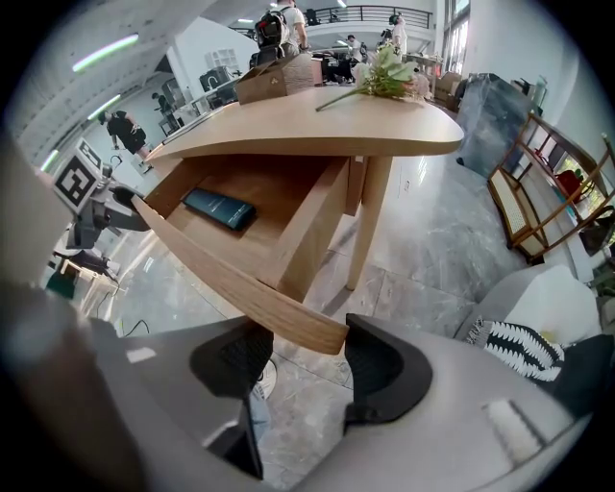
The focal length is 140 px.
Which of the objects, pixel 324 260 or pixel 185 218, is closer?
pixel 185 218

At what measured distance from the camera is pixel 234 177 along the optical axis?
0.651 feet

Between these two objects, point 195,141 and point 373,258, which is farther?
point 373,258

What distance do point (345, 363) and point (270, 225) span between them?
440 millimetres

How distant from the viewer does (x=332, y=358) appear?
1.159 ft

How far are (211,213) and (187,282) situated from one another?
605 millimetres

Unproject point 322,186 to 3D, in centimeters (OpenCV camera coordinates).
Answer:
(1.0, -4.4, 10.9)

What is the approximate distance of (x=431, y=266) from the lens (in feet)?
1.465

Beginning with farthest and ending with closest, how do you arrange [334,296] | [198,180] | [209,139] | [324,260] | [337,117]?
[324,260]
[334,296]
[198,180]
[209,139]
[337,117]

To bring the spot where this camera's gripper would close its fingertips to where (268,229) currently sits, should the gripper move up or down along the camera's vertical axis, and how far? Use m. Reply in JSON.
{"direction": "up", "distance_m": 0.067}

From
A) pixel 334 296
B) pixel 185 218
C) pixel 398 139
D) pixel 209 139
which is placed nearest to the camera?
pixel 398 139

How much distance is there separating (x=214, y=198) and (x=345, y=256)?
447 millimetres

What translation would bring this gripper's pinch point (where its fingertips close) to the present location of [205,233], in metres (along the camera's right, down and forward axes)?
(-0.120, -0.065, 0.047)

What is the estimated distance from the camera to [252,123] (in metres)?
0.142

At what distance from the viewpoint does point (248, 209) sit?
15.0cm

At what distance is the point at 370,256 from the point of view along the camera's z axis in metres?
0.502

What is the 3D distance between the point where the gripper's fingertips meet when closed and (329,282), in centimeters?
38.4

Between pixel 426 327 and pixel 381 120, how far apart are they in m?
0.554

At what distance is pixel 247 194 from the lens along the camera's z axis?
0.565 ft

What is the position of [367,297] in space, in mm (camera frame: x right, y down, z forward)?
(188, 176, 434)

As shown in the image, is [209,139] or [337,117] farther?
[209,139]

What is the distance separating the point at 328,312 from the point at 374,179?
0.398 m

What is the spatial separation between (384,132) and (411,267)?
0.515 meters

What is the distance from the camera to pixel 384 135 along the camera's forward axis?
85mm

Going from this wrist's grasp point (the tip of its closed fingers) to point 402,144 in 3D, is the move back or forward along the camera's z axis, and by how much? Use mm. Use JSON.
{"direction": "back", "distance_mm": 22}

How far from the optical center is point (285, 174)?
0.594ft

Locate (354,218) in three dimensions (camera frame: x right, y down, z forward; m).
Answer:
(0.190, -0.104, 0.596)
